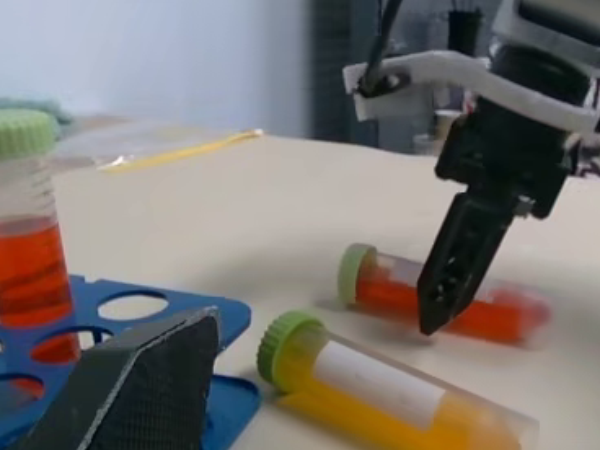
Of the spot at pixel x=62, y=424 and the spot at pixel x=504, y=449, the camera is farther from the spot at pixel x=504, y=449.
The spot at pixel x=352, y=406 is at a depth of two hundred forty-six millimetres.
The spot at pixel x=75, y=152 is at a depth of seven hundred three millimetres.
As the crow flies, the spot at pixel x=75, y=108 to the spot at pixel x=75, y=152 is two hundred eleven millimetres.
